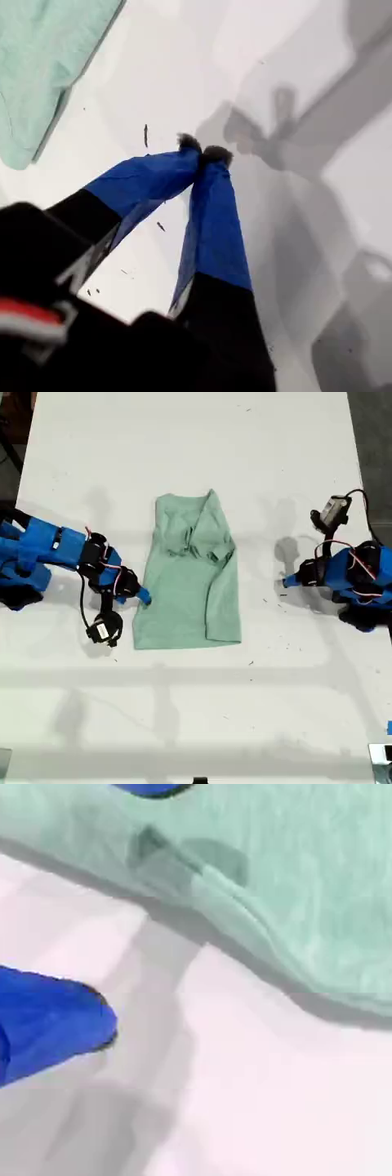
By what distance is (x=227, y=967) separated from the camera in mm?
187

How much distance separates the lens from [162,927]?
19.5 cm

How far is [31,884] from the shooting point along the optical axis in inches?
8.24

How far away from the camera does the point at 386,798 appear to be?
0.188 metres
